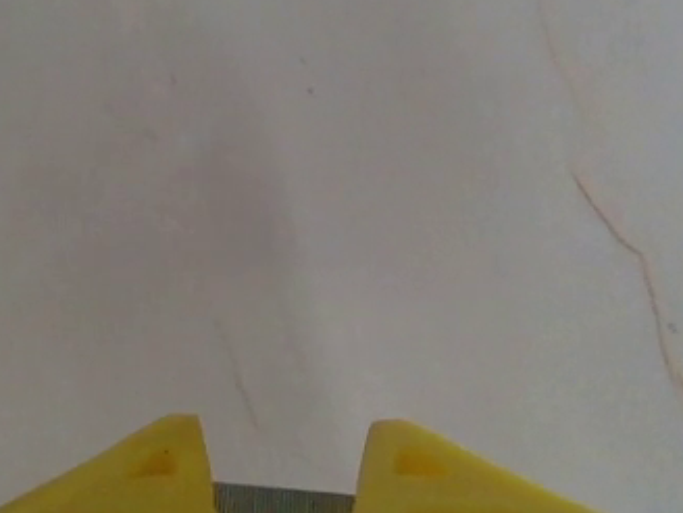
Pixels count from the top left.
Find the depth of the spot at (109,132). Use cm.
12 centimetres, roughly.
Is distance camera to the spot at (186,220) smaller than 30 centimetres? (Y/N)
Y.
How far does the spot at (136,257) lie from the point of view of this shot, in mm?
131 millimetres.
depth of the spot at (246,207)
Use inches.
5 inches from the camera.
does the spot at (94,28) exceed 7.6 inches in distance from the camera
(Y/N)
N.
